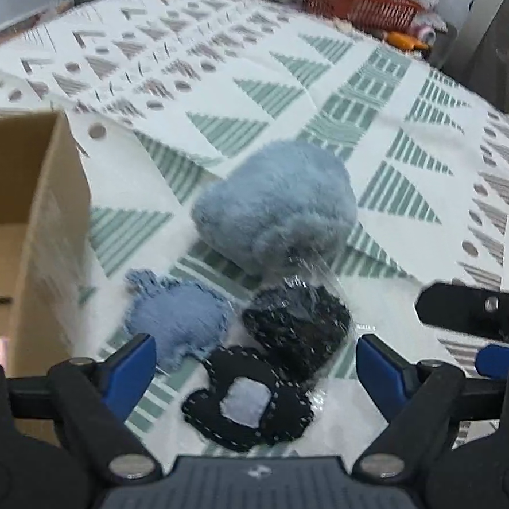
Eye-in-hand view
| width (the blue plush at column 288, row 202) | 9.3 cm |
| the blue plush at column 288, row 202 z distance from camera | 23.9 cm |
